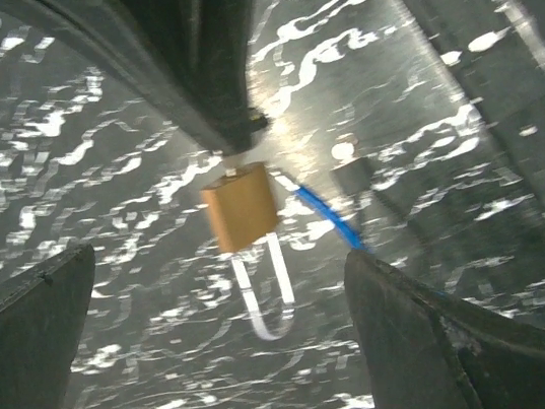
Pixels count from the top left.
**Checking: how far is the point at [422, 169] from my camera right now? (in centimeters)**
45 cm

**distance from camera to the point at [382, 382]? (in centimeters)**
12 cm

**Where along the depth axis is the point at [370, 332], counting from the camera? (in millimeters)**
127 mm

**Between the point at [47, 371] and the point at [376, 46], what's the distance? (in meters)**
0.42 m

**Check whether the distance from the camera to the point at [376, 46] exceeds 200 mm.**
Yep

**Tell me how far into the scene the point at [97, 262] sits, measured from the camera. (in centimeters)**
56 cm

